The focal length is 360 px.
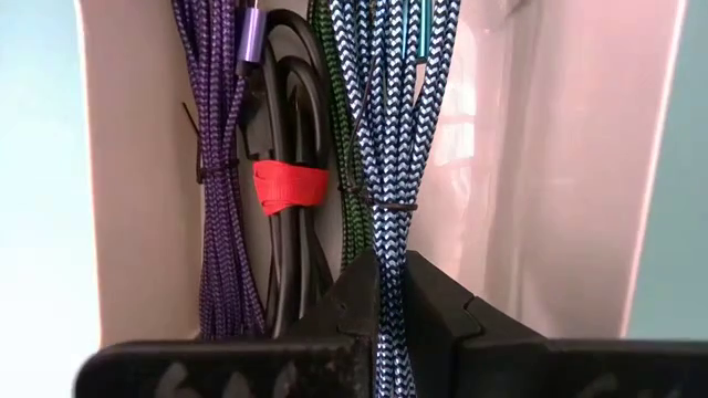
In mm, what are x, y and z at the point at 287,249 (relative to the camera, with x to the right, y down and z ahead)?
(-25, 17, 128)

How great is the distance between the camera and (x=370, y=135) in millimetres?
90

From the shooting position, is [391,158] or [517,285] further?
[517,285]

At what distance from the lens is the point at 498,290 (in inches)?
5.78

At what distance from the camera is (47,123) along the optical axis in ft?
0.52

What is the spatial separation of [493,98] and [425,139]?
6.5 centimetres

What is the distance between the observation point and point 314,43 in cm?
12.0

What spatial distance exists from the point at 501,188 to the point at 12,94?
21.5 cm

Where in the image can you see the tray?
(553, 166)

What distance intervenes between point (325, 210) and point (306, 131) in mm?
35

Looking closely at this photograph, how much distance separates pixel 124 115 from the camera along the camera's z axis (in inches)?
4.58

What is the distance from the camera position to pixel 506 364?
4.3 centimetres

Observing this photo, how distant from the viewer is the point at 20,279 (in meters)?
0.17

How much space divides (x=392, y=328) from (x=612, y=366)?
0.06m

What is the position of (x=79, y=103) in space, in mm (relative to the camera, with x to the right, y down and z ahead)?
(-122, -44, 155)

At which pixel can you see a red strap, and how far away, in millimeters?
[290, 185], 125 millimeters

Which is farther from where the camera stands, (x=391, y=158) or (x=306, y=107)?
(x=306, y=107)

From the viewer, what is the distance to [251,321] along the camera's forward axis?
0.14 m
